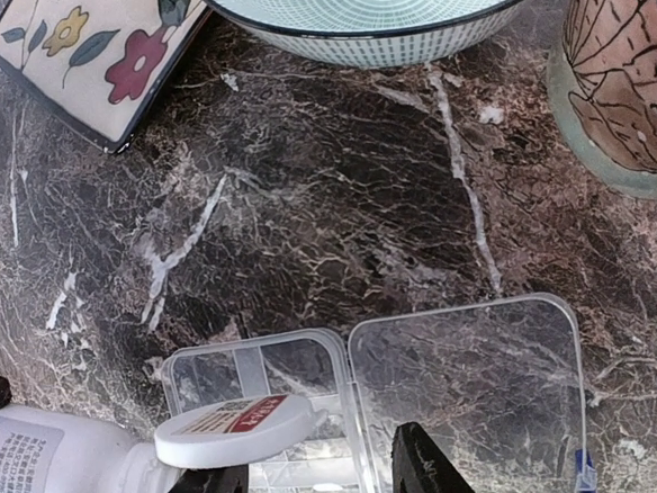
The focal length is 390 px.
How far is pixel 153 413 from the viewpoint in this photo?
14.4cm

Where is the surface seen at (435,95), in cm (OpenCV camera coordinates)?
(3.8, -5.3, 12.5)

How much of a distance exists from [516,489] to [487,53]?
0.159 m

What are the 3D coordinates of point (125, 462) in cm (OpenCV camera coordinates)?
(-4.8, 5.2, 7.4)

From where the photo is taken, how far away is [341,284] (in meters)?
0.129

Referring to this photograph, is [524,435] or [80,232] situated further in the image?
[80,232]

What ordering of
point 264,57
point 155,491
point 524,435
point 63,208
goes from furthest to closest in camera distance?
1. point 63,208
2. point 264,57
3. point 524,435
4. point 155,491

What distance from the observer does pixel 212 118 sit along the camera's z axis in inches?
5.66

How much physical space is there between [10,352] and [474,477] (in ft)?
0.818

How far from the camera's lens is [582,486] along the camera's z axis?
0.066m

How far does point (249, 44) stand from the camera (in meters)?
0.142

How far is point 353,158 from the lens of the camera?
130 mm

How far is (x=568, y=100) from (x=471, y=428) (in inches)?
4.37

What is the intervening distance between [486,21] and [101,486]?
0.440ft

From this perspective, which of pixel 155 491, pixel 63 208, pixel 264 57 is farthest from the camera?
pixel 63 208

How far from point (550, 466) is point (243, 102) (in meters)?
0.180

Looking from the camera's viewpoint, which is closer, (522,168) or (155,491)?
(155,491)

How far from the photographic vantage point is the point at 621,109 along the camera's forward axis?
72mm

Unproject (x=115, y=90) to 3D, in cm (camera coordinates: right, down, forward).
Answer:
(-9.3, -6.8, 14.1)

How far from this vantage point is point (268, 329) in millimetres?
134

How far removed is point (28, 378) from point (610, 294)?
28.0cm

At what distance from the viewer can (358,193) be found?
12.9 cm

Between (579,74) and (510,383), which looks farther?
(510,383)
